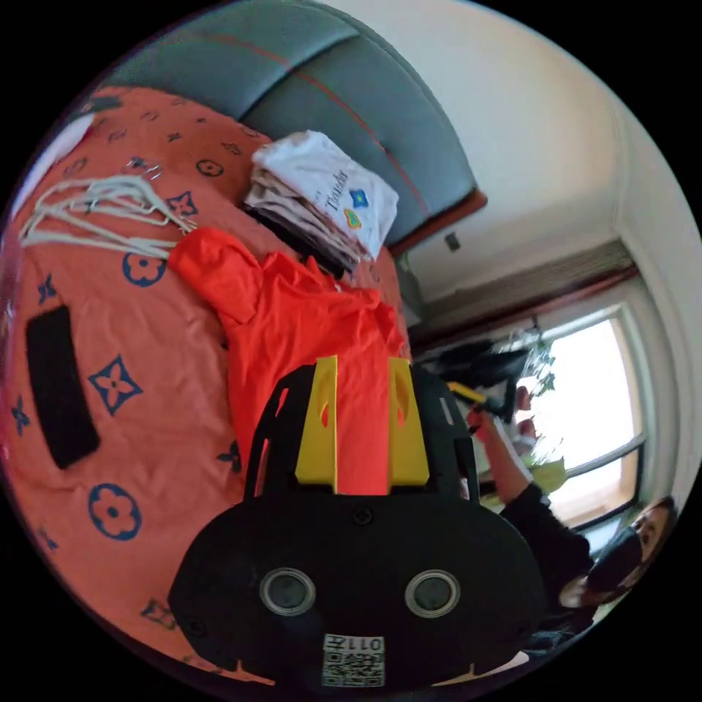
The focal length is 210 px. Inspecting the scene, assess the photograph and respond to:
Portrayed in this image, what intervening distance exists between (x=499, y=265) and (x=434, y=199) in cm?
88.0

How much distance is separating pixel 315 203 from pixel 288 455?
395 millimetres

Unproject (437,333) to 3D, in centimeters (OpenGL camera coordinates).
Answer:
(62.3, 18.1, -146.6)

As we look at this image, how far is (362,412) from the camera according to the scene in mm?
426

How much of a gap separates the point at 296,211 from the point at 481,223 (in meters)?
1.17

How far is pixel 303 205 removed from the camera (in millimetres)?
317

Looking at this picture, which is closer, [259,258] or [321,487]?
[321,487]

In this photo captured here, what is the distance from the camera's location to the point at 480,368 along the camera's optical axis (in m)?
0.91

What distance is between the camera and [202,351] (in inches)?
8.21

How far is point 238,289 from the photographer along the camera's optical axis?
245 mm

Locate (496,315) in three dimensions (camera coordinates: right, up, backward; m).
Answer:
(0.982, 0.292, -1.206)

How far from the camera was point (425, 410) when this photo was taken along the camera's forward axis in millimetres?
85

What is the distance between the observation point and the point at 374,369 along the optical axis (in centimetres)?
51.1

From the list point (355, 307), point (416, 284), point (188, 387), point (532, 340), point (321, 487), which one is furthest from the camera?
point (416, 284)

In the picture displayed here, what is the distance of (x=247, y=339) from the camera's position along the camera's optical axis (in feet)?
0.86

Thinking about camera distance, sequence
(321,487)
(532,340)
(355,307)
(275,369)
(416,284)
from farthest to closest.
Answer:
(416,284) > (532,340) > (355,307) > (275,369) > (321,487)

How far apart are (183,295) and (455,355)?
4.193 feet

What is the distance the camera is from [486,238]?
3.312 feet

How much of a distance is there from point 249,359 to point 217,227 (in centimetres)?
22.4

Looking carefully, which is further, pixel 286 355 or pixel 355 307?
pixel 355 307

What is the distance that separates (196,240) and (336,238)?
0.29 m

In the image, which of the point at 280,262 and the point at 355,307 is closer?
the point at 280,262

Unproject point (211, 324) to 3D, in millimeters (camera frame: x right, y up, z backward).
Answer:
(-182, 43, -224)
